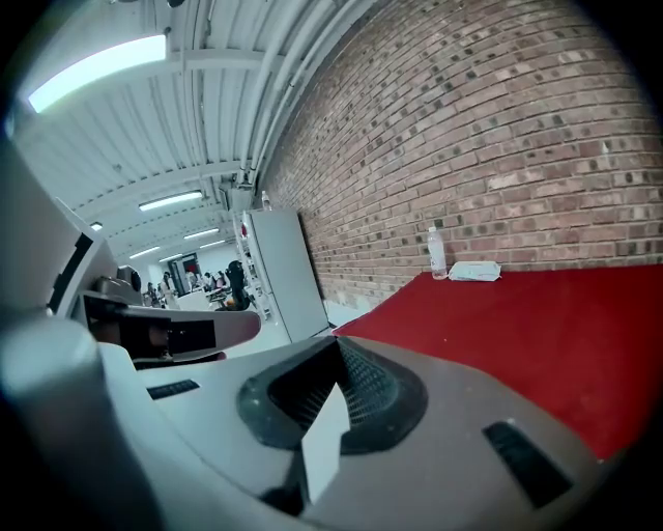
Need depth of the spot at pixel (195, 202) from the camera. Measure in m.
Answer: 2.96 m
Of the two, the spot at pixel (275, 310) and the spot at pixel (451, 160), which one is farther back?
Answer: The spot at pixel (275, 310)
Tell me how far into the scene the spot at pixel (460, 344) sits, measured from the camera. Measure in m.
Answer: 0.24 m
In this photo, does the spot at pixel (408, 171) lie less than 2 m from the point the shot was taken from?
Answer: Yes
